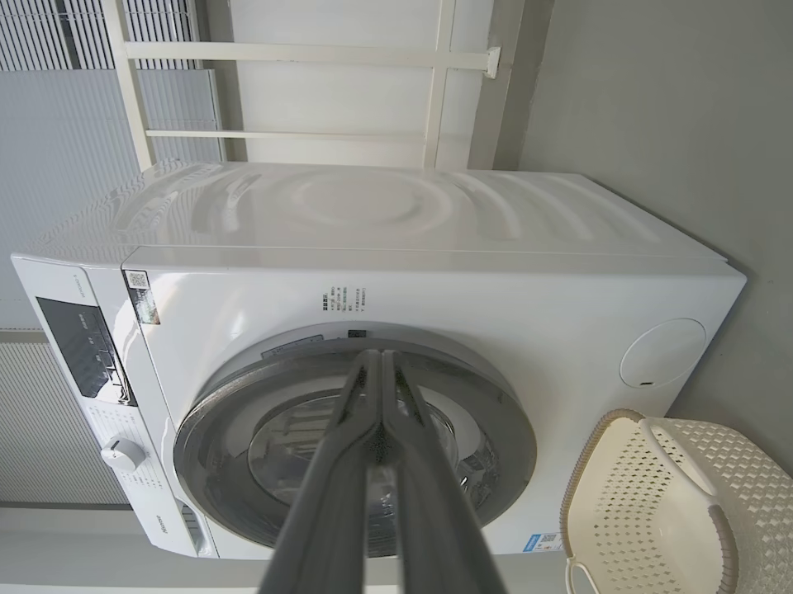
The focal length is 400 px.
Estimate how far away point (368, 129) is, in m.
1.066
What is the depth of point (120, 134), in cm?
107.7
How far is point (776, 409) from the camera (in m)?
0.399
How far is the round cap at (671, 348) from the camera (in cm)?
42.9
